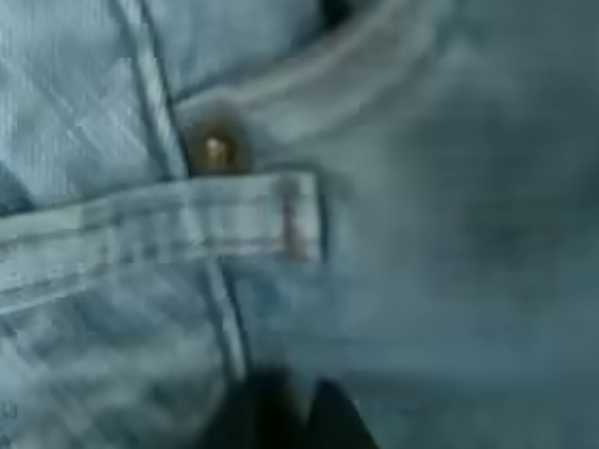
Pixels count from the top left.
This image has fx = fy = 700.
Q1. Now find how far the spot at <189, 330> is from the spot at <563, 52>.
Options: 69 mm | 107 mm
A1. 69 mm

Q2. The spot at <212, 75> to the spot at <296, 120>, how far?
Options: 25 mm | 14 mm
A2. 14 mm

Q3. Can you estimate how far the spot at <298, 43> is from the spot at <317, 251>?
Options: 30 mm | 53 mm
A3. 30 mm

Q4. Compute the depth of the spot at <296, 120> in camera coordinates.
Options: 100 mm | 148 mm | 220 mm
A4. 100 mm

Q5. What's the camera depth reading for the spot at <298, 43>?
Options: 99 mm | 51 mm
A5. 99 mm

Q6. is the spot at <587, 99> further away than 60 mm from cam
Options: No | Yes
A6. Yes

